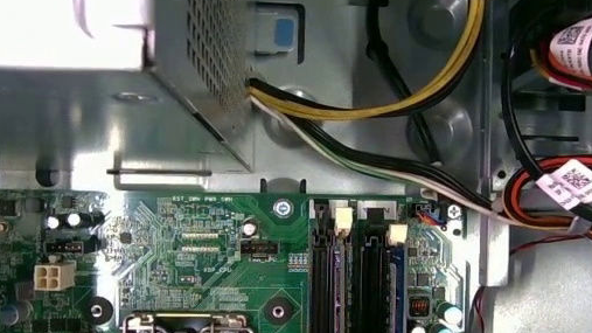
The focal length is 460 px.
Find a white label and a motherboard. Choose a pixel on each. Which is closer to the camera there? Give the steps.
White label: at (570, 43), depth ≈ 14.1 cm
Motherboard: at (132, 330), depth ≈ 18.9 cm
Comparison: 14.1 < 18.9
Answer: white label
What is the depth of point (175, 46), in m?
0.063
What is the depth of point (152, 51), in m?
0.053
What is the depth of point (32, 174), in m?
0.193
